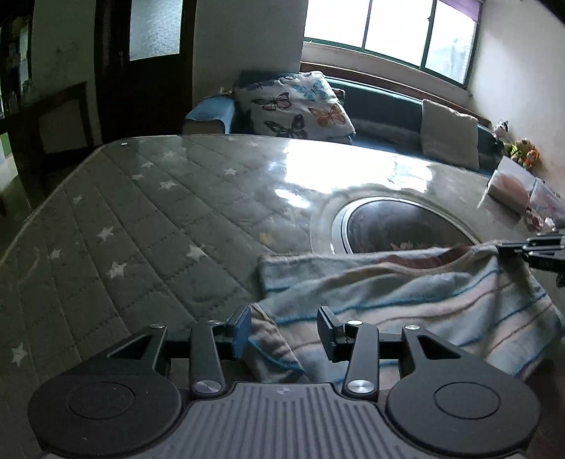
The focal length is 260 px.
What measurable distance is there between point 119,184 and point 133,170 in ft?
0.163

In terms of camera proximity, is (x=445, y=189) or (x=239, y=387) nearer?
(x=239, y=387)

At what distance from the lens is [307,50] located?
1914 mm

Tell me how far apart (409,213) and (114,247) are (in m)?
0.408

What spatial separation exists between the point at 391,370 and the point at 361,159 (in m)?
0.433

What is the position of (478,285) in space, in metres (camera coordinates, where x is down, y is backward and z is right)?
(0.050, -0.271, 0.244)

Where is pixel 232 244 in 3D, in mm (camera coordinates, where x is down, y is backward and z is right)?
(-2, -281, -60)

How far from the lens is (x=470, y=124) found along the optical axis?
1549 mm

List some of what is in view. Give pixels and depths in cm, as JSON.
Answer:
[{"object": "butterfly cushion", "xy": [296, 105], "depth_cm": 135.1}, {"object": "grey star-patterned quilted cover", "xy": [141, 219], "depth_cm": 29.5}]

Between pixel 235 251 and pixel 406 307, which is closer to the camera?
pixel 406 307

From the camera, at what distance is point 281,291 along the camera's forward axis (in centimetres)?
23.7

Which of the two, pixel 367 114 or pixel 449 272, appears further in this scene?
pixel 367 114

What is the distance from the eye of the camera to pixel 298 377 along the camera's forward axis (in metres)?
0.172

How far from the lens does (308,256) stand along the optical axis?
271 mm

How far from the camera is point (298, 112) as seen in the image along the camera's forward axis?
53.01 inches

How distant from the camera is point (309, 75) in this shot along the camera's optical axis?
143.0 centimetres

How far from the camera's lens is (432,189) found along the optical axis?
45.9 centimetres

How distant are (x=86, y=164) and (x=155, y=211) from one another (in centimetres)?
28.0
